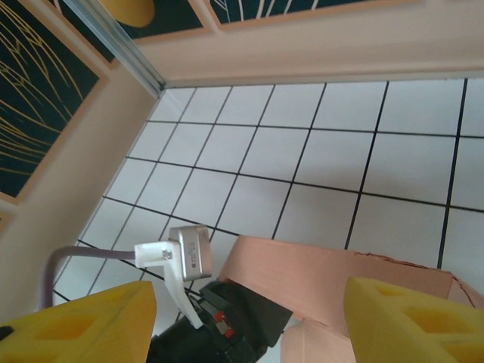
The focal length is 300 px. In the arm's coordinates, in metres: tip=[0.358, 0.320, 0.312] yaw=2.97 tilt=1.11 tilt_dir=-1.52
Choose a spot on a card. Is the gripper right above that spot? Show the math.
Card: pixel (333, 276)
Spot straight below the gripper: (362, 359)
Gap right in the image: about 0.017 m (measured in the arm's xy plane; from this camera angle, the point appears left of the landing spot)
Gap up in the image: about 0.023 m
Image right, in the arm's axes = (cos(yaw), sin(yaw)) = (cos(2.97), sin(2.97)) = (-0.985, 0.171)
Image up, in the arm's axes = (-sin(yaw), cos(yaw)) = (-0.171, -0.985)
Move = gap right * image right + gap up * image up = 0.017 * (-0.985, 0.171) + 0.023 * (-0.171, -0.985) = (-0.021, -0.020) m
Target = tip + move = (0.358, 0.320) + (-0.021, -0.020) = (0.337, 0.300) m
Length of the move = sqrt((-0.021)^2 + (-0.020)^2) = 0.029 m
Lined up (within 0.02 m)? 0.029 >= 0.02, so no
